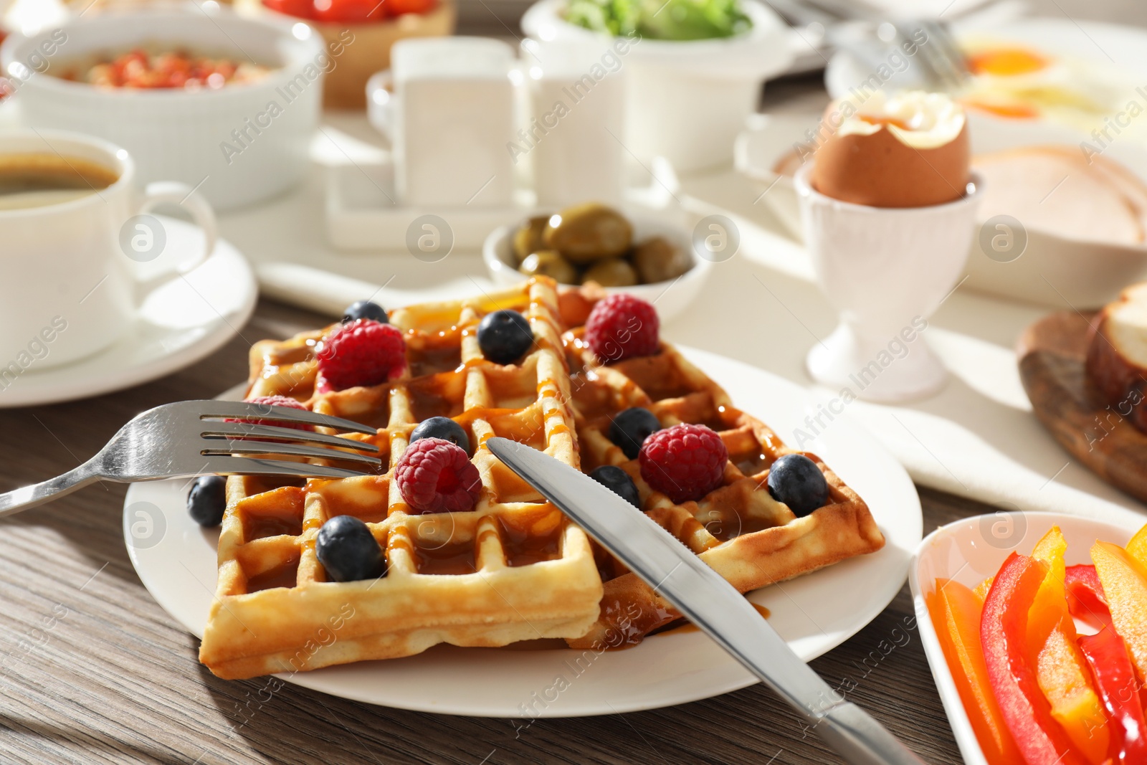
the white saucer @ (606, 675) depth (cm) = 41.8
approx. length of the white ceramic bowl @ (642, 229) (cm) = 8.6
depth of the white egg cup @ (884, 287) (cm) = 54.5
the white saucer @ (606, 675) actual length (cm) = 19.8
closest to lens, the white condiment holder @ (470, 227) or the waffle @ (424, 554) = waffle
the white ceramic bowl @ (642, 229) distance from lens (cm) = 62.2
gripper opening for the white egg cup @ (884, 287) (cm) = 4.5
